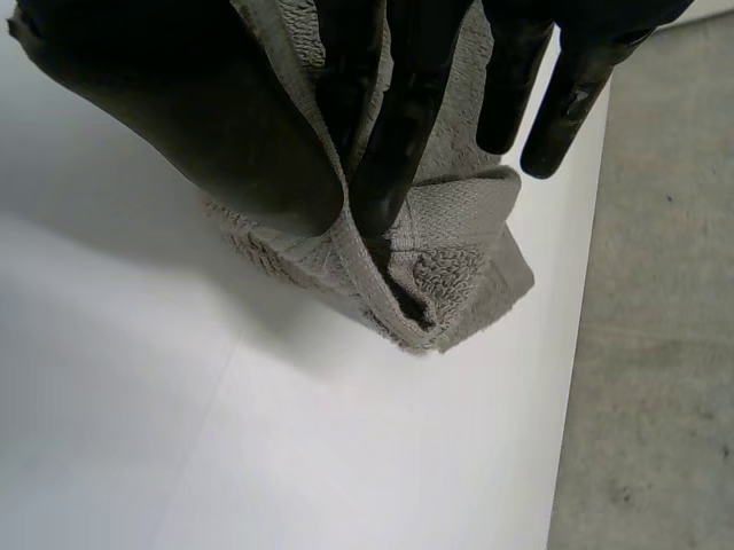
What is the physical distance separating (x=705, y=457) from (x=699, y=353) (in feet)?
0.40

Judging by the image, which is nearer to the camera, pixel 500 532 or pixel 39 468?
pixel 39 468

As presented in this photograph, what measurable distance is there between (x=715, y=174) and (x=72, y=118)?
77.5 cm

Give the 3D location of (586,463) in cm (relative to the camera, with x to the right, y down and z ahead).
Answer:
(28.0, 24.1, 56.1)

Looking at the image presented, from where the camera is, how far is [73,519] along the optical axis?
0.531 ft

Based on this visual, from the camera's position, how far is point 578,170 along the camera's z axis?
64.3 centimetres

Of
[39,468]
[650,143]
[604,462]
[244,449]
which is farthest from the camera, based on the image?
[650,143]

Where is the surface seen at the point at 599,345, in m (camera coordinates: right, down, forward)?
(0.325, 0.102, 0.618)

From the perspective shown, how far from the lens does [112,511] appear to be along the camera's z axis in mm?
171

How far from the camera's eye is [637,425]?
1.806 ft

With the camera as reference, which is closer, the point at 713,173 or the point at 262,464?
the point at 262,464

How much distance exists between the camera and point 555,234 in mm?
559

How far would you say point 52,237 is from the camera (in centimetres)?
16.1

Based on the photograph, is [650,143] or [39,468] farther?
[650,143]

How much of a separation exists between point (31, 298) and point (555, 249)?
21.20 inches

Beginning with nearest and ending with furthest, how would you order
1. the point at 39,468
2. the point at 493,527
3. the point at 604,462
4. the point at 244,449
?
the point at 39,468 < the point at 244,449 < the point at 493,527 < the point at 604,462

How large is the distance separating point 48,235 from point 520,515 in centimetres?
50.2

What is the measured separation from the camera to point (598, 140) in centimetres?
73.4

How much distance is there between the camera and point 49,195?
0.16 m

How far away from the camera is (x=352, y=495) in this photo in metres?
0.27

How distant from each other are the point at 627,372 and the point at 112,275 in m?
0.61

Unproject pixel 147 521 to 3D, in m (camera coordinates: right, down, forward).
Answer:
(-0.087, 0.101, 0.180)

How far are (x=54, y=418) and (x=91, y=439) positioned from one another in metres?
0.01
